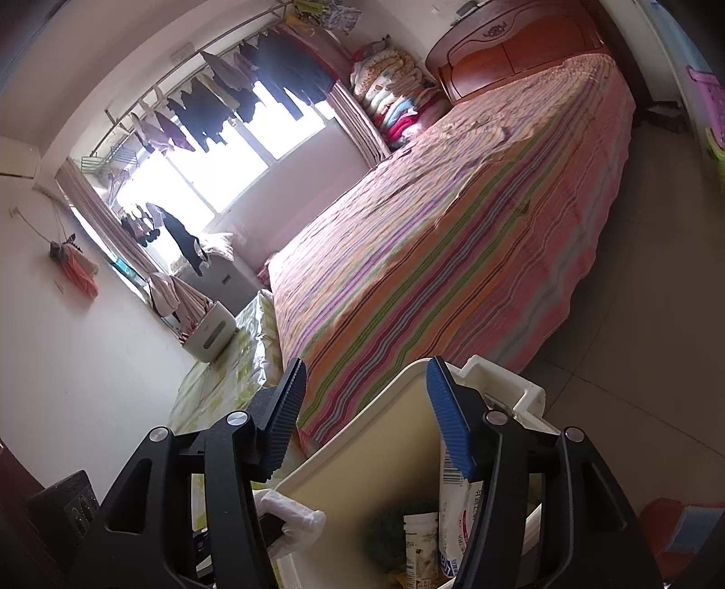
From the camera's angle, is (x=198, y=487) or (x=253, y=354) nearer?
(x=198, y=487)

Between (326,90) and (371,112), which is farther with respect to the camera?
(371,112)

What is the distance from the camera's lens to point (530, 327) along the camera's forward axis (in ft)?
1.519

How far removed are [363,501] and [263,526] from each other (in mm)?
138

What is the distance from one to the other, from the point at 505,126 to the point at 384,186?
0.473 m

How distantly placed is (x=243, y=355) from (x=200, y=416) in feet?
0.622

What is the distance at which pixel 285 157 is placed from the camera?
2.506 m

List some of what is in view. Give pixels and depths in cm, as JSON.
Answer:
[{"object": "clothes", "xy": [271, 86], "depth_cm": 184.8}]

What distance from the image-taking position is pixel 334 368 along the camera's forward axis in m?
0.368

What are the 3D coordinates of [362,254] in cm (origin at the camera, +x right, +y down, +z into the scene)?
(-0.3, -7.8, 50.9)

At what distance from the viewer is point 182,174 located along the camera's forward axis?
2143 millimetres

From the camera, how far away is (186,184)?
2.192 metres

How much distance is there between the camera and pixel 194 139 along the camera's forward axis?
6.042 ft

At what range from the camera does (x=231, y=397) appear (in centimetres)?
47.9

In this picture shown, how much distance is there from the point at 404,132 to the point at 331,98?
0.870 meters

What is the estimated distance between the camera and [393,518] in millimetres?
213

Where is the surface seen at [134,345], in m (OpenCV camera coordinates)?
(-1.195, 0.250, 1.066)

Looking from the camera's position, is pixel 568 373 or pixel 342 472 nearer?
pixel 342 472
